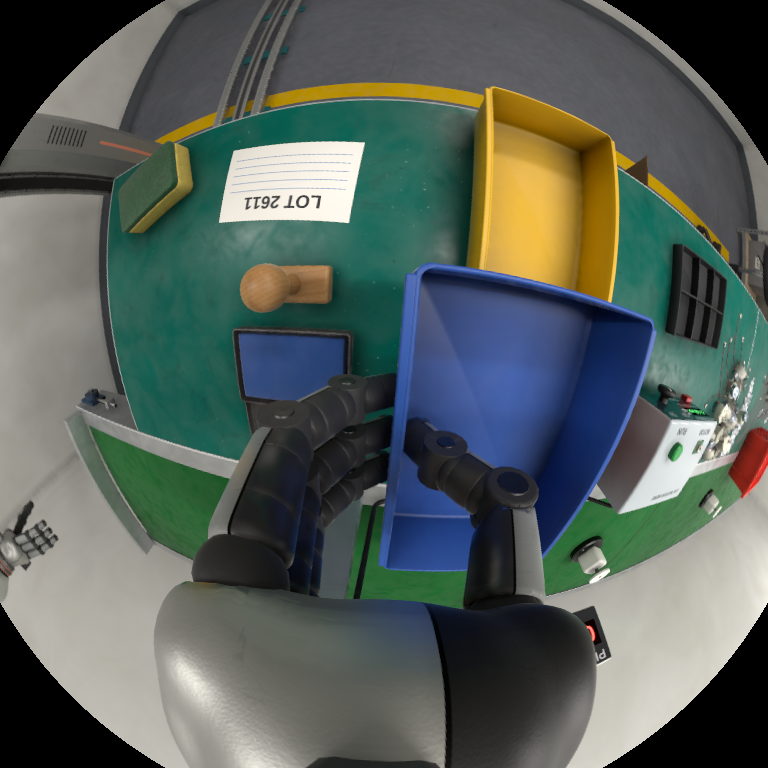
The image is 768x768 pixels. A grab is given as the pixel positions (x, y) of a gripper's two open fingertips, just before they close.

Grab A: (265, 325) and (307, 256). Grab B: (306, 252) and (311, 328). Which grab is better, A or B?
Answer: A

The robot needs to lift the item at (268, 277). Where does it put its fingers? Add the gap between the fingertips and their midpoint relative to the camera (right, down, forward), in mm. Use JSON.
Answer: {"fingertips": [[273, 249], [281, 322]], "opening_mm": 51, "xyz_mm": [-72, -66, 161]}

